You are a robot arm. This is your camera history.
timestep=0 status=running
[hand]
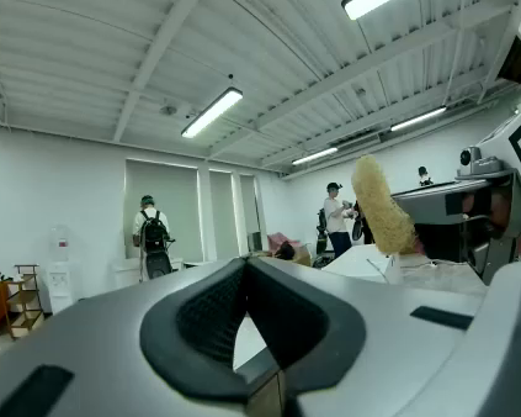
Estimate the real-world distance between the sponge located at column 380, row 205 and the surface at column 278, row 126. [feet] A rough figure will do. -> The 3D distance between the sponge located at column 380, row 205 and the surface at column 278, row 126 comes to 11 ft.
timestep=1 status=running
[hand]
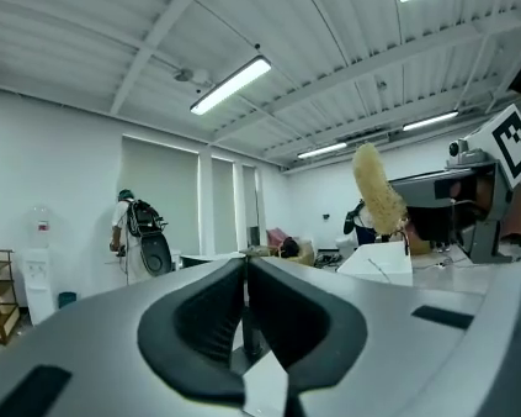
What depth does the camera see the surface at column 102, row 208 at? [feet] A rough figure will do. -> The scene depth at the surface at column 102, row 208 is 6 ft.
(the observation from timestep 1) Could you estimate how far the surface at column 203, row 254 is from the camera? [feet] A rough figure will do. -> The surface at column 203, row 254 has a depth from the camera of 11 ft.
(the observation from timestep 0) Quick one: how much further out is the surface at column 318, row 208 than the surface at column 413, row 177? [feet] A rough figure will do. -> From the camera, the surface at column 318, row 208 is more distant than the surface at column 413, row 177 by 5 ft.
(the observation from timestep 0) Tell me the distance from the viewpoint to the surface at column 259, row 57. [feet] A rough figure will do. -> The z-distance from the camera to the surface at column 259, row 57 is 5 ft.
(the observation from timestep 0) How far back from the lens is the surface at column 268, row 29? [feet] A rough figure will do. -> Relative to the camera, the surface at column 268, row 29 sits at a depth of 4 ft.
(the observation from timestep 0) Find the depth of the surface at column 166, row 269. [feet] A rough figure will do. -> By my estimate, the surface at column 166, row 269 is 7 ft from the camera.
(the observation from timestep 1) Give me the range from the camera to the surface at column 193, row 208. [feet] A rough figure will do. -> From the lens, the surface at column 193, row 208 is about 11 ft away.
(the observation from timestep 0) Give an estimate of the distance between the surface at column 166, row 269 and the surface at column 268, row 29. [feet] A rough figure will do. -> The surface at column 166, row 269 and the surface at column 268, row 29 are 9 ft apart.
